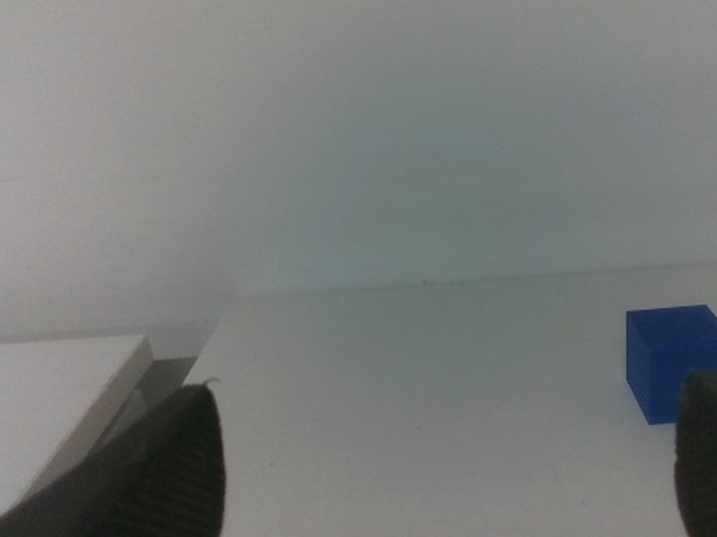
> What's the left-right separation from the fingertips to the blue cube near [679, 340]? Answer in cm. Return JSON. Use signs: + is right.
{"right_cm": 14.5}
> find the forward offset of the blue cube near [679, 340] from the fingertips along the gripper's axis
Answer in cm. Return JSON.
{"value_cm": 28.4}
